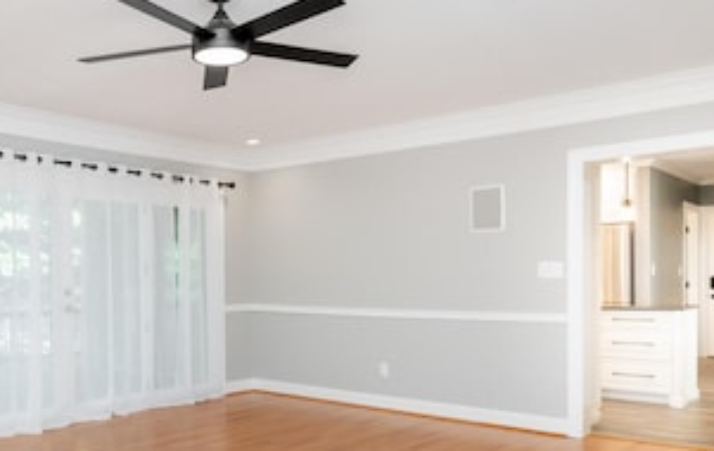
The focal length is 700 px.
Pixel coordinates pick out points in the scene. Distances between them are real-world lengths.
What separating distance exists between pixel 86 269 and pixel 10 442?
1599 millimetres

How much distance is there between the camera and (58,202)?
5545 millimetres

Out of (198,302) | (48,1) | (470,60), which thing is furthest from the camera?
(198,302)

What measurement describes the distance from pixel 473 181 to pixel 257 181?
97.4 inches

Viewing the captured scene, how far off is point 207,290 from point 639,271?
538 centimetres

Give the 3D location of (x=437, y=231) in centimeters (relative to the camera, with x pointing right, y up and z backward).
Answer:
(66, -8, -651)

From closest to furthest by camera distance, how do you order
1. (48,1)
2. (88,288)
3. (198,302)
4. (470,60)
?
(48,1), (470,60), (88,288), (198,302)

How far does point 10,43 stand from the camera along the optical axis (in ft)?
12.8

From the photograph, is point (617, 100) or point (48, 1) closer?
point (48, 1)

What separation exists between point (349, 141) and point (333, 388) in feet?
8.00

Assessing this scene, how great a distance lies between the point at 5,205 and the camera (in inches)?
203

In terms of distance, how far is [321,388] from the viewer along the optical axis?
709 cm

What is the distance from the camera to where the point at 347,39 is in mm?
4214

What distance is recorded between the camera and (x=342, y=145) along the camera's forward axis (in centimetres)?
704

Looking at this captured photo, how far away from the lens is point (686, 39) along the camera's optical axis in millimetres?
4693

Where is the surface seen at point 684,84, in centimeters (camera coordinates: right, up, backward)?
(217, 93, -552)

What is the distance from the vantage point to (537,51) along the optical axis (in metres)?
4.72

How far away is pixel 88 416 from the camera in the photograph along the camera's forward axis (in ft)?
18.4

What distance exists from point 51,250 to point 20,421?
1419mm

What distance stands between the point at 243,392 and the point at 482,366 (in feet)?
8.62

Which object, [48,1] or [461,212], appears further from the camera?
[461,212]

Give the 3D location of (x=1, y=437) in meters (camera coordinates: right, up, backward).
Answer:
(-2.76, -1.65, -4.89)
